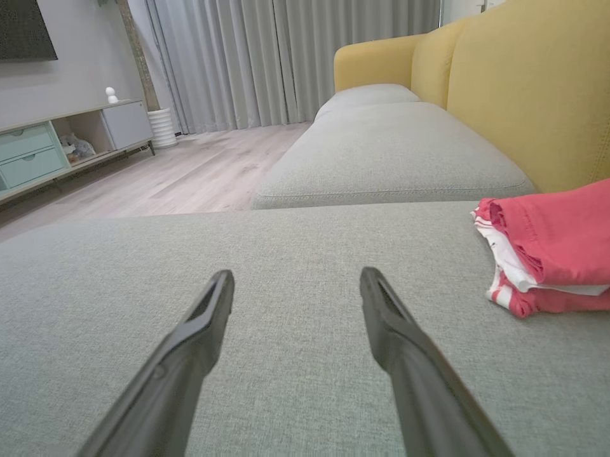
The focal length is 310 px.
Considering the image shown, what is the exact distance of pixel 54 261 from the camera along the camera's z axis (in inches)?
14.55

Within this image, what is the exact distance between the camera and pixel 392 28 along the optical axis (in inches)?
120.69

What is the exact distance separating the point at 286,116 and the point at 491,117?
2.941m

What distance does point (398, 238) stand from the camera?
0.319m

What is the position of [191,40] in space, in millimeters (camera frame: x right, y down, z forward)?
(-1204, -1991, 3406)

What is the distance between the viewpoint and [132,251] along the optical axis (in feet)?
1.184

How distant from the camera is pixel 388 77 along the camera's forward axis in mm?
2487

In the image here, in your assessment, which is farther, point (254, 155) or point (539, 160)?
point (254, 155)

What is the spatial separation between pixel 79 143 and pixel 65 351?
106.14 inches

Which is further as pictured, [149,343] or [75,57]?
[75,57]

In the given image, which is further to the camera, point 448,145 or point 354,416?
point 448,145

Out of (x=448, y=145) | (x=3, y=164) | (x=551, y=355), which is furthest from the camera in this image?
(x=3, y=164)

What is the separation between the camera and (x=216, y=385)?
188 millimetres

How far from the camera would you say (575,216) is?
243 mm

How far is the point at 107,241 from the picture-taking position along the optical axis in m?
0.404

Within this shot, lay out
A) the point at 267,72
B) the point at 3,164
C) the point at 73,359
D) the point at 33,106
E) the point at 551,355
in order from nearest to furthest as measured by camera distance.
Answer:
the point at 551,355, the point at 73,359, the point at 3,164, the point at 33,106, the point at 267,72

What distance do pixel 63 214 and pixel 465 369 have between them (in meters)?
2.138

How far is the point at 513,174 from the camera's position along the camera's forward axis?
57.9cm

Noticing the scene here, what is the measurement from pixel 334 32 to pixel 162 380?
365.3 centimetres

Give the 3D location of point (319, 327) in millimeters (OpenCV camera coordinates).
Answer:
(10, 71, 219)

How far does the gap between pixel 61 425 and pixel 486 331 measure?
0.913ft

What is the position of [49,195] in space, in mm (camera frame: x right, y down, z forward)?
(-1778, -232, 2106)

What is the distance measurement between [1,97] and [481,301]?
282.2cm
